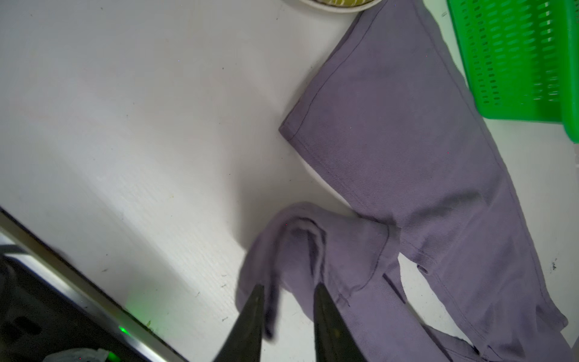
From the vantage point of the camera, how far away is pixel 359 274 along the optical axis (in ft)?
0.733

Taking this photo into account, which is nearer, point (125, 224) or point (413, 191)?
point (125, 224)

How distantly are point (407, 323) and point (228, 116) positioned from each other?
323 mm

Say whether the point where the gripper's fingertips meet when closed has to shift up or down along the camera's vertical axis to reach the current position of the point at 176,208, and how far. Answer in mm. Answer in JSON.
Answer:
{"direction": "up", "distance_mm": 27}

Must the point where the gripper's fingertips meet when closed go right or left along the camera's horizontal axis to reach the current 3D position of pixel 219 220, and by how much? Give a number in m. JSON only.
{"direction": "left", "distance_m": 0.060}

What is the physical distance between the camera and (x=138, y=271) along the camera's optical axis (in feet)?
0.525

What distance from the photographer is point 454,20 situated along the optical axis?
0.247m

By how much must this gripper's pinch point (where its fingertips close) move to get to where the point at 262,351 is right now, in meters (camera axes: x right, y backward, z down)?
(-0.026, -0.112, 0.116)

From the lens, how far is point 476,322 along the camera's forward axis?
0.339 metres

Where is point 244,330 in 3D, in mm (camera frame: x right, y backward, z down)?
(-15, -67, 47)

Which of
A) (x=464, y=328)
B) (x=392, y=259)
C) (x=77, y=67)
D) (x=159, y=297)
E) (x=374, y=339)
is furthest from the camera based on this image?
(x=464, y=328)

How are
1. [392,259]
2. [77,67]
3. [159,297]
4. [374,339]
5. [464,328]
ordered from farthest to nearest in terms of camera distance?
[464,328] → [374,339] → [392,259] → [159,297] → [77,67]

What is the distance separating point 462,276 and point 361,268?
21.5 centimetres

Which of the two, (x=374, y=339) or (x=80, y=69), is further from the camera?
(x=374, y=339)

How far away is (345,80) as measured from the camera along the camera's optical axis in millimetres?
201

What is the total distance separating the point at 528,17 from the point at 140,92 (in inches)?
14.14

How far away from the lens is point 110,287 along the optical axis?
0.507ft

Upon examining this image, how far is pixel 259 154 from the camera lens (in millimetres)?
183

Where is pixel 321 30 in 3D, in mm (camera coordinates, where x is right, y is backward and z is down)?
(31, -190, -130)

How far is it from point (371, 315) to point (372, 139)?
0.656 ft

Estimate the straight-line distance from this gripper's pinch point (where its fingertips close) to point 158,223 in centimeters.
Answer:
12.3

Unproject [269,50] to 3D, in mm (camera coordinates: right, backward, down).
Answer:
(-16, -176, -103)

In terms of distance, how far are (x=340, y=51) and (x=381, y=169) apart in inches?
4.95

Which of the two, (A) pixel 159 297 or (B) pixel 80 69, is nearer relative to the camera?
(B) pixel 80 69

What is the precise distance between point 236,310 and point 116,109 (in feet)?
0.609

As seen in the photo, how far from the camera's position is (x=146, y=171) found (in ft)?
0.505

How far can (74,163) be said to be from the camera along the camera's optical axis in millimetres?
139
